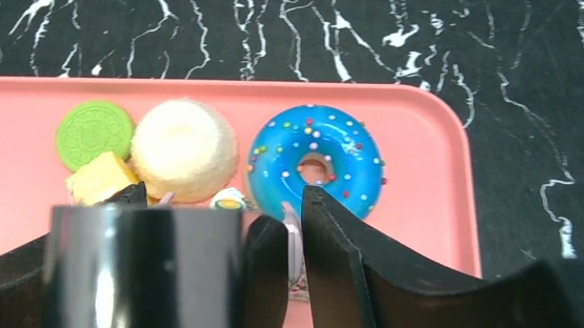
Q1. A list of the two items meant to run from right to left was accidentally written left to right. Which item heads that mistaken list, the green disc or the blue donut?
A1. The green disc.

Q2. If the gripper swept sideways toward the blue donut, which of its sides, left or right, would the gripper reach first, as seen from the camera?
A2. Left.

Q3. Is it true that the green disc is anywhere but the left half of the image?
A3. No.

